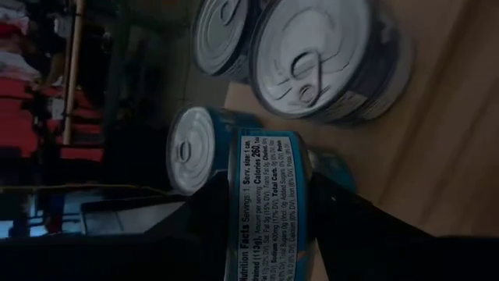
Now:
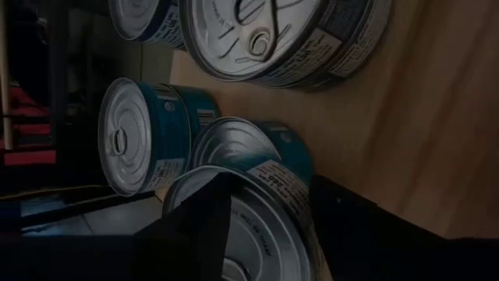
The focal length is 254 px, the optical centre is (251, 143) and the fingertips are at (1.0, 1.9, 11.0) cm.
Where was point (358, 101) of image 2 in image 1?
[380, 139]
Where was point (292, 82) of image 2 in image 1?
[329, 121]
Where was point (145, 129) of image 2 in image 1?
[208, 144]
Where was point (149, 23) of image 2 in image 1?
[222, 65]
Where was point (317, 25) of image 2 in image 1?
[349, 89]
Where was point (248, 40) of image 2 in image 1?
[299, 90]
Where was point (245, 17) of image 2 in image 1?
[298, 74]
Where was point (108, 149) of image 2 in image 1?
[173, 157]
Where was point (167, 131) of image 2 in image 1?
[225, 147]
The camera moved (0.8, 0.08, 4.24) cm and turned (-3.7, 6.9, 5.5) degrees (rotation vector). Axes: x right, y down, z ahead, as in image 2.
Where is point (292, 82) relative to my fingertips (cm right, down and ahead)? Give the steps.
Same point in image 1: (329, 121)
Lens distortion: small
Corrected for the turn = (329, 121) rotated by (3.7, -6.9, -5.5) degrees = (294, 99)
Parallax in y = 99 - 82 = 17 px
Pixels from centre = 99 - 143 = -44 px
Depth = (focal length * move down - pixels from centre * move ahead) / parallax = (254 * 0.08 - (-44) * 4.24) / 17 = (20.32 - (-186.56)) / 17 = 206.88 / 17 = 12.2 cm
Right of the camera = (x - centre x) * depth / focal length = (292 - 251) * 12.2 / 254 = 2.0 cm
Down from the camera = (y - centre y) * depth / focal length = (82 - 143) * 12.2 / 254 = -2.9 cm
From the fingertips = (right, down, depth) - fingertips = (2.0, -2.9, 12.2) - (1.0, 1.9, 11.0) = (1.0, -4.8, 1.2) cm
Between the fingers? no
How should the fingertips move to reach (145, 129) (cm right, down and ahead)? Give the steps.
Same point in image 1: (208, 144)
Lens distortion: small
Corrected for the turn = (208, 144) rotated by (3.7, -6.9, -5.5) degrees = (175, 133)
Parallax in x = 175 - 145 = 30 px
Pixels from centre = 175 - 251 = -76 px
Depth = (focal length * move right - pixels from centre * move ahead) / parallax = (254 * 0.8 - (-76) * 4.24) / 30 = (203.2 - (-322.24)) / 30 = 525.44 / 30 = 17.5 cm
Right of the camera = (x - centre x) * depth / focal length = (145 - 251) * 17.5 / 254 = -7.3 cm
Down from the camera = (y - centre y) * depth / focal length = (129 - 143) * 17.5 / 254 = -1.0 cm
From the fingertips = (right, down, depth) - fingertips = (-7.3, -1.0, 17.5) - (1.0, 1.9, 11.0) = (-8.3, -2.9, 6.5) cm
Between the fingers? no
